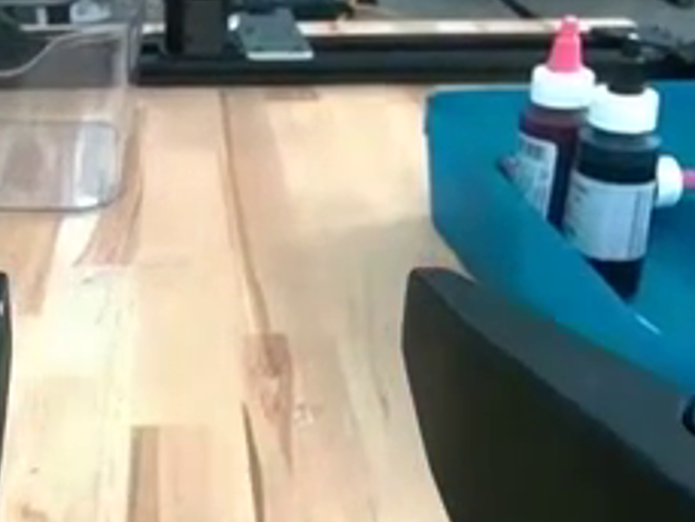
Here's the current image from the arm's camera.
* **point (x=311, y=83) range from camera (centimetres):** 75
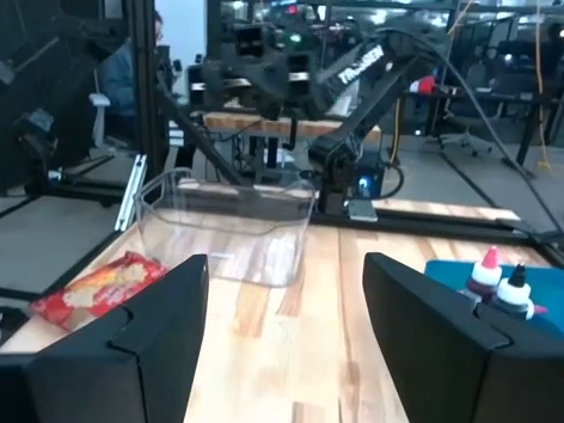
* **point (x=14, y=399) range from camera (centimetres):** 3
